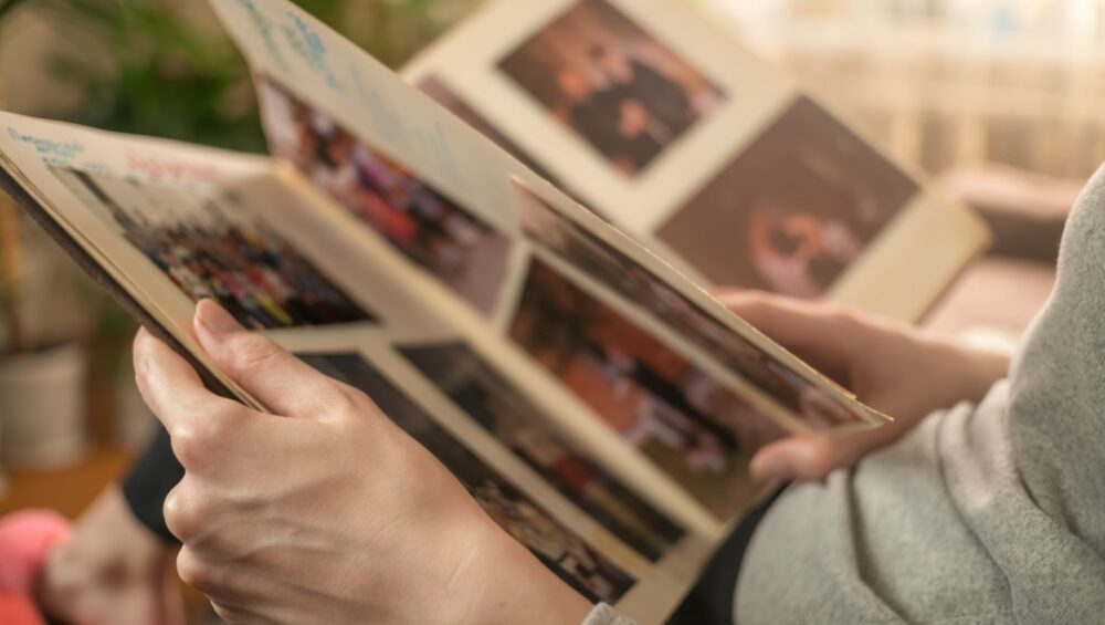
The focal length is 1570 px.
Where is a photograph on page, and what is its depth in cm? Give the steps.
Position in the image: (676, 314)
Endpoints: (521, 205), (859, 424)
Size in the image = √((859 - 521)² + (424 - 205)²) = 403 px
True size ≈ 13.0 cm
Distance = focal length × true size / size in the image = 1570 × 13.0 / 403 = 50.6 cm
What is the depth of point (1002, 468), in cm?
46.1
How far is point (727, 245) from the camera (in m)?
0.62
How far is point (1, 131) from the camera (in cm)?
44.5
